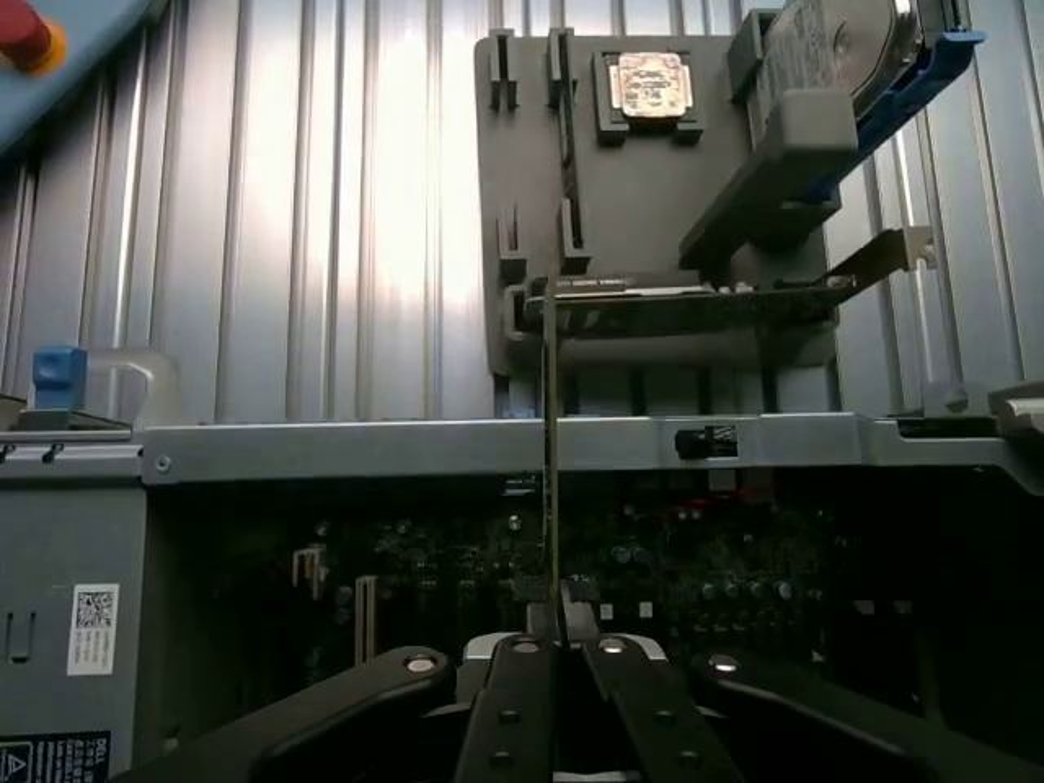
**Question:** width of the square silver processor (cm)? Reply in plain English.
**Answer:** In reality, the square silver processor is 4.8 cm wide.

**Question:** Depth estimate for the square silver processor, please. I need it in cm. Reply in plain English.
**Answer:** Measured from the camera, the square silver processor is 38.6 cm away.

